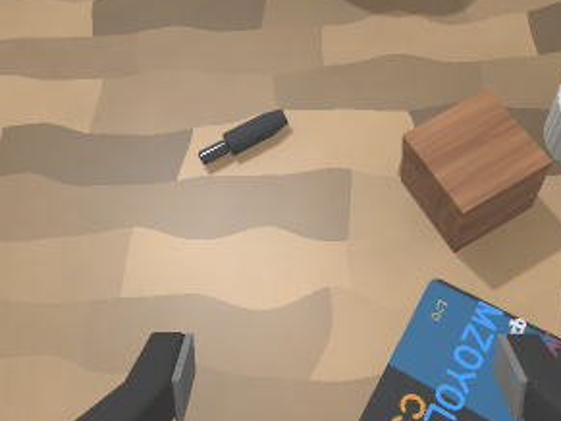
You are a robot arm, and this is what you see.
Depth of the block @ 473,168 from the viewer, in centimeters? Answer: The depth is 18.0 centimetres.
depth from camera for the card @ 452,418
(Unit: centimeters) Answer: Depth: 18.2 centimetres.
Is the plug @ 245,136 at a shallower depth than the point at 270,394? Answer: no
